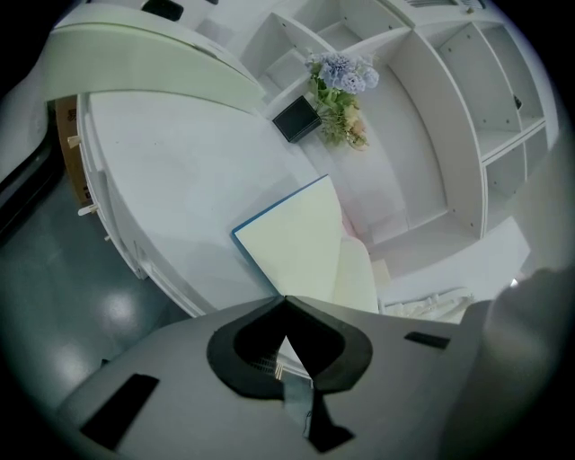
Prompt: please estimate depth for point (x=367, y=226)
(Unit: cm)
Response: approx. 60.2 centimeters

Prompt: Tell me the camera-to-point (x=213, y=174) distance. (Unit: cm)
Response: approx. 11.0 centimeters

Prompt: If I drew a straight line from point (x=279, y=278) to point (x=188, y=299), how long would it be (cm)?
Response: approx. 7.9 centimeters

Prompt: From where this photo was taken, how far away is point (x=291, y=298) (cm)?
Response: approx. 9.8 centimeters

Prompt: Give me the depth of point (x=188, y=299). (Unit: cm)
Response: approx. 6.5 centimeters

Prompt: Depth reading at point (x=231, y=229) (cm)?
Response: approx. 10.6 centimeters

